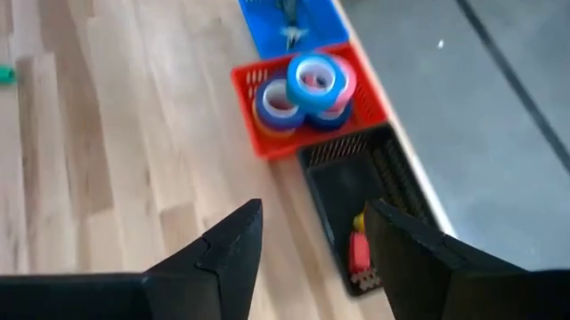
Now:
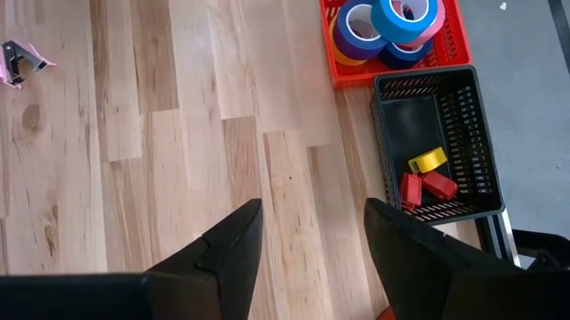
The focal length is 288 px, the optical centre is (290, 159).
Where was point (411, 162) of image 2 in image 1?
[355, 221]
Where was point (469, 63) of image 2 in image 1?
[387, 118]
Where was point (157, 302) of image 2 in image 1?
on the gripper
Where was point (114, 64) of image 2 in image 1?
[45, 175]
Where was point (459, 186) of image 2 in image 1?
hidden
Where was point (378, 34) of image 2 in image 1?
[296, 105]
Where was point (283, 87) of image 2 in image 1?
[218, 168]
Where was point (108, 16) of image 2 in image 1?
[39, 129]
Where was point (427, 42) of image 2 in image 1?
[347, 105]
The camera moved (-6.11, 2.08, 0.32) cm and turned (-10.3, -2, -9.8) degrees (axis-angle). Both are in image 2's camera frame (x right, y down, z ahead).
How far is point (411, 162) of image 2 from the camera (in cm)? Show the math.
In image 1: (355, 221)
Lens distortion: small
Without the rotation = (355, 221) rotated by (10.3, 2, 9.8) degrees = (357, 180)
Disparity in x = 357 - 411 = -54 px
Pixels from centre = 357 - 290 = 67 px
Depth = (focal length * move right - pixels from centre * move ahead) / disparity = (288 * (-6.11) - 67 * 0.32) / (-54) = (-1759.68 - 21.44) / (-54) = -1781.12 / (-54) = 33.0 cm
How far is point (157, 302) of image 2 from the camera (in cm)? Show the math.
In image 1: it moves with the camera, so can't triangulate
Estimated depth: about 3.6 cm
